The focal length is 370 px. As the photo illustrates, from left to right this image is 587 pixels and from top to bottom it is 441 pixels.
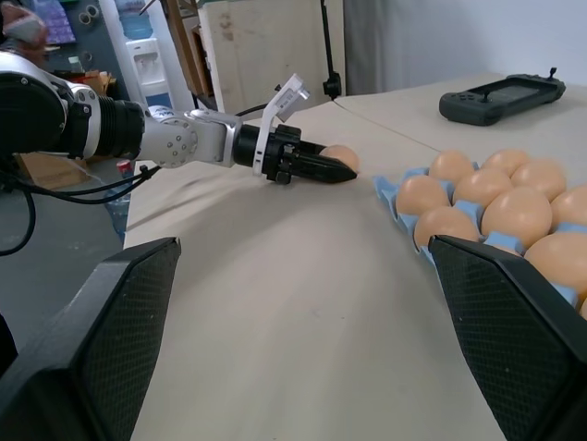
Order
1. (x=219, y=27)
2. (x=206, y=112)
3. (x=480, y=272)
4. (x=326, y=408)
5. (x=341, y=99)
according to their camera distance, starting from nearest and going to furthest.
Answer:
(x=480, y=272)
(x=326, y=408)
(x=206, y=112)
(x=341, y=99)
(x=219, y=27)

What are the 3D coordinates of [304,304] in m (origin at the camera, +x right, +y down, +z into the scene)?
(0.008, 0.062, 0.268)

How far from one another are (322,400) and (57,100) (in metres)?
0.298

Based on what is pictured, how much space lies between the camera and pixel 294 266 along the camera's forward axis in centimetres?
31.0

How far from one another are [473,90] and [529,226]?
46.7 centimetres

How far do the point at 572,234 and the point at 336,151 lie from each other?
28.2cm

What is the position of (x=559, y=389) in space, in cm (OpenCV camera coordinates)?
(4.2, 2.7, 5.8)

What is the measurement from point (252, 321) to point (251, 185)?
0.247 meters

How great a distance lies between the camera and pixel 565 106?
559 millimetres

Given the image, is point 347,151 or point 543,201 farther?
point 347,151

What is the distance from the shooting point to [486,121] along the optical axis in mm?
536

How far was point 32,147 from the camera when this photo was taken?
11.30 inches

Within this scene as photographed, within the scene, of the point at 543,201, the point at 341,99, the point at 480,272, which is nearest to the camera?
the point at 480,272

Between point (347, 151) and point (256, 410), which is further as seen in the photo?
point (347, 151)

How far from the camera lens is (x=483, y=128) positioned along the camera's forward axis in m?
0.536

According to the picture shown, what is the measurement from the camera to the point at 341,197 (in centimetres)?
40.9

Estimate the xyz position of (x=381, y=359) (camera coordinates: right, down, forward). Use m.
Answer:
(0.052, 0.082, 0.217)

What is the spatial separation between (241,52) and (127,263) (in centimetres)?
114.8

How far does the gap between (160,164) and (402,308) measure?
0.287 m

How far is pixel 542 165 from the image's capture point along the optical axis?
11.67 inches

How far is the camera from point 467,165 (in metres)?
0.336

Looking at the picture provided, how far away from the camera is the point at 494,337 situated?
74 mm

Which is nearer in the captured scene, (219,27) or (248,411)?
(248,411)
